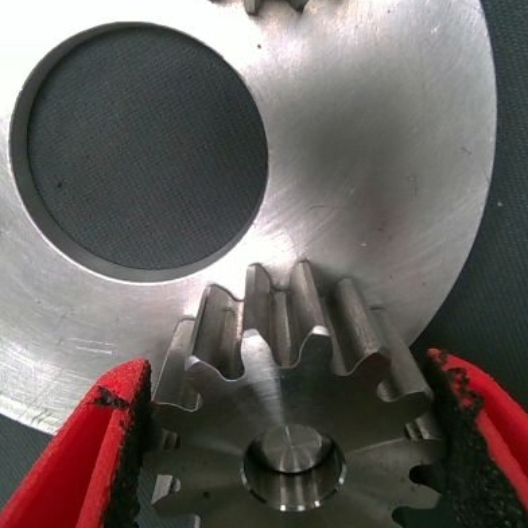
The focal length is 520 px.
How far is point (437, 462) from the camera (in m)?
0.084
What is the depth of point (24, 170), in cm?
10.3
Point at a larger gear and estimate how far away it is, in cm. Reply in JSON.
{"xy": [295, 419], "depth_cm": 8.0}
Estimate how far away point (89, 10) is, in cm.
9.3
